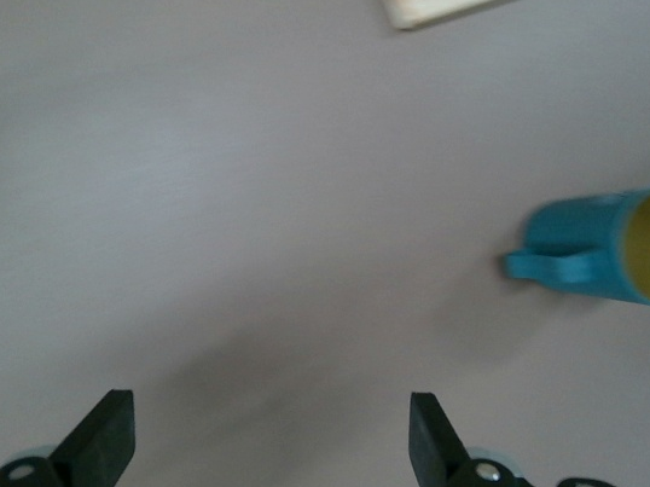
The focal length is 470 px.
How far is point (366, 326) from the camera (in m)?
0.347
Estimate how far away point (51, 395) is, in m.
0.296
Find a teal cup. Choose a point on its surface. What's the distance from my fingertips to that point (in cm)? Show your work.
Where the fingertips would meet: pixel (273, 402), depth ≈ 16.4 cm
Teal cup: pixel (609, 244), depth ≈ 29.7 cm
Ahead = object depth − fingertip depth = 29.7 − 16.4 = 13.3 cm
Right of the fingertips ≈ 20.6 cm
Down from the fingertips ≈ -5.0 cm
Straight-line distance = √(ahead² + right² + down²) = √(13.3² + 20.6² + (-5.0)²) = 25.0 cm
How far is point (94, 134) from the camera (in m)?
0.308
